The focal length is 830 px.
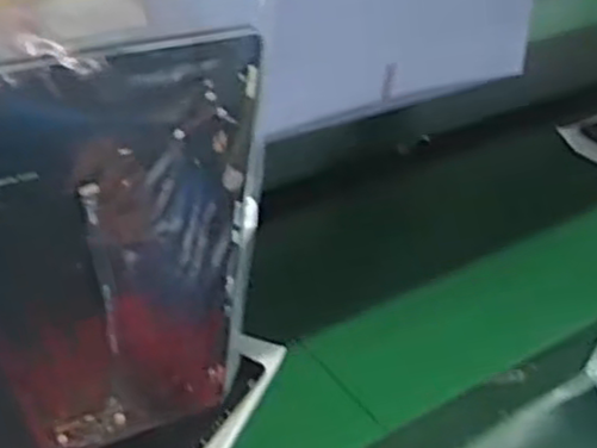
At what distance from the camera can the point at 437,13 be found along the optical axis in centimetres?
103.6

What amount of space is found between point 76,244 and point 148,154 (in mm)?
49

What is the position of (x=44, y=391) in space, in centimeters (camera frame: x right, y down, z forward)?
(-12.6, 8.3, 40.3)

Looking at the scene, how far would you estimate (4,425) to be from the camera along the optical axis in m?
0.396

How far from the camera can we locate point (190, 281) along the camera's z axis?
39.8 cm

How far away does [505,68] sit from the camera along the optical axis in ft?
3.325

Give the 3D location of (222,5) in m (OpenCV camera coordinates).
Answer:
(-0.030, -0.084, 0.324)

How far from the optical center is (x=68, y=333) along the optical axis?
1.230 feet

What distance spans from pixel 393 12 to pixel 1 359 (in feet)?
2.681

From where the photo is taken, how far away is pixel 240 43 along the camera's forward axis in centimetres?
32.7

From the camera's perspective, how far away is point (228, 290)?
417 millimetres

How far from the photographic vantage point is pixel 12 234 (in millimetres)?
330

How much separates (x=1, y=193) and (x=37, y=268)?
1.64 inches

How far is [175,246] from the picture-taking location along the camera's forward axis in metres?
0.379

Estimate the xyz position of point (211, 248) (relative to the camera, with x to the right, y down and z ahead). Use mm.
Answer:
(-42, 12, 393)
